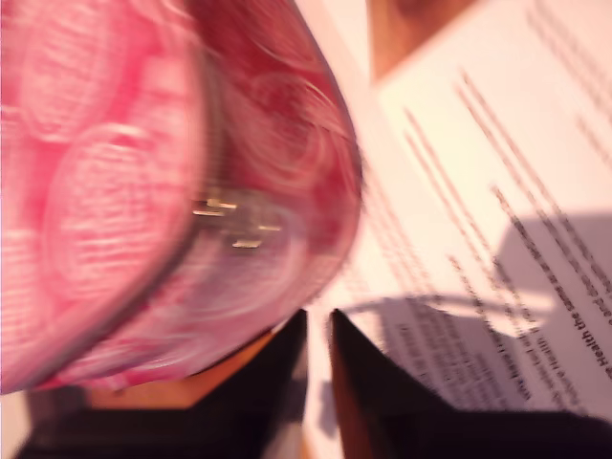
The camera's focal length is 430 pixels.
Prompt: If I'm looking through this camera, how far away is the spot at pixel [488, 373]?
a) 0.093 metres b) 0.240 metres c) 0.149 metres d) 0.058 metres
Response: c

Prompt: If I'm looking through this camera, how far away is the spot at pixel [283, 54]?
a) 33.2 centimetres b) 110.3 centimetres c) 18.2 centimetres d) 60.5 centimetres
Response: c

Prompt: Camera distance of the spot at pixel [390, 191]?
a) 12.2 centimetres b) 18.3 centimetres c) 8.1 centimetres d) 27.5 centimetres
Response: b

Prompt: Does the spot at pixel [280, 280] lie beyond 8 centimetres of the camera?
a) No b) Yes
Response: b

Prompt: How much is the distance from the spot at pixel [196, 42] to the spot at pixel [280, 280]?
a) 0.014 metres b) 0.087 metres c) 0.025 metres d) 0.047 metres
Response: b

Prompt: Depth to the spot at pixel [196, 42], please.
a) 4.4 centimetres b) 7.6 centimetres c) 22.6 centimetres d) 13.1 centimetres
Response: d

